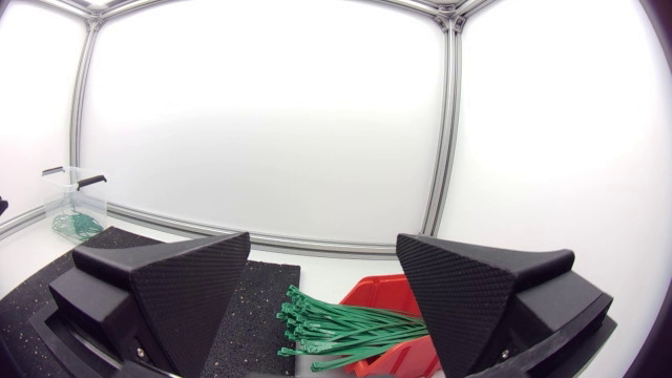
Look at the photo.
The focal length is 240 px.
Please report the distance between the lens and the spot at pixel (x=470, y=200). -> around 51.1 centimeters
Please report the distance between the lens and the spot at pixel (x=317, y=238). -> around 66.6 centimeters
Please report the distance between the lens and the spot at pixel (x=291, y=128). -> around 62.1 centimeters
Please report the distance between the lens and the spot at pixel (x=348, y=285). -> around 51.2 centimeters
Please report the distance between the lens and the spot at pixel (x=124, y=119). -> around 57.4 centimeters
Please report the distance between the lens and the spot at pixel (x=369, y=171). -> around 65.3 centimeters
